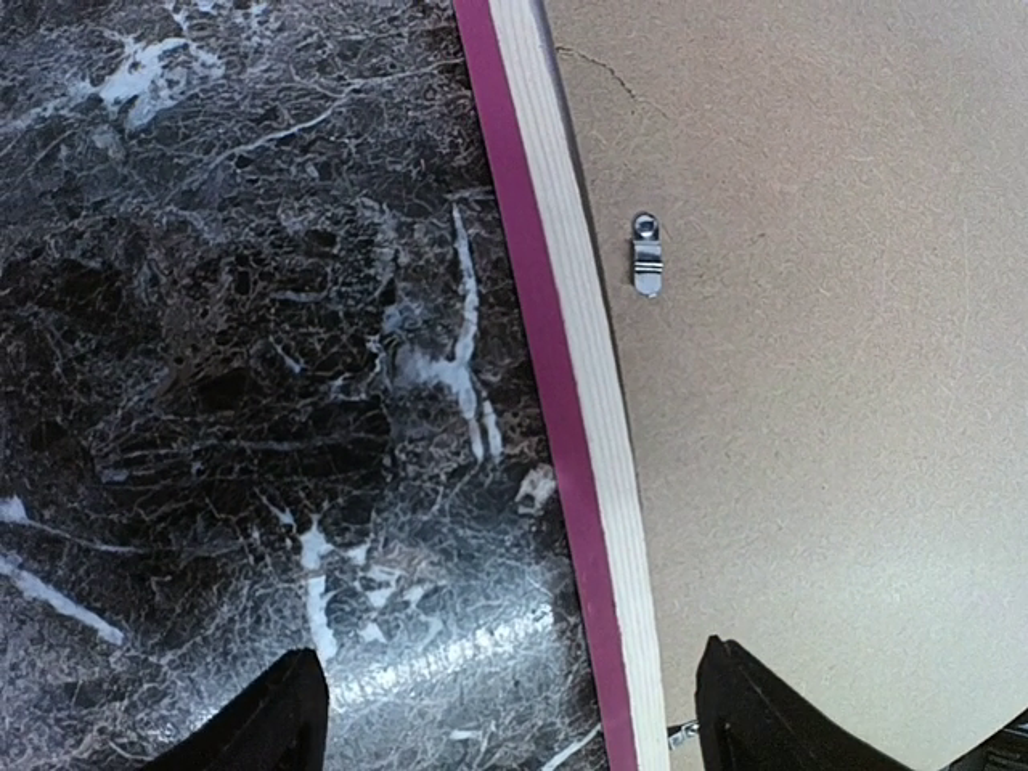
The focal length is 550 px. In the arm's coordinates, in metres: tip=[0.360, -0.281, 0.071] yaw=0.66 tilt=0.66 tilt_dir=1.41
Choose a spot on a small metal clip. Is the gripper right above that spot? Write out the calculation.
Small metal clip: pixel (648, 256)
Spot straight below the gripper: (410, 592)
Gap right in the image ≈ 0.080 m
Gap up in the image ≈ 0.097 m
Image right, in the arm's axes = (cos(yaw), sin(yaw)) = (cos(0.66), sin(0.66)) = (0.790, 0.613)
Image up, in the arm's axes = (-sin(yaw), cos(yaw)) = (-0.613, 0.790)
Move = gap right * image right + gap up * image up = 0.080 * (0.790, 0.613) + 0.097 * (-0.613, 0.790) = (0.004, 0.126) m
Target = tip + move = (0.360, -0.281) + (0.004, 0.126) = (0.364, -0.155) m
Length of the move = sqrt(0.004^2 + 0.126^2) = 0.126 m
Lined up (within 0.02 m)? 0.126 >= 0.02, so no
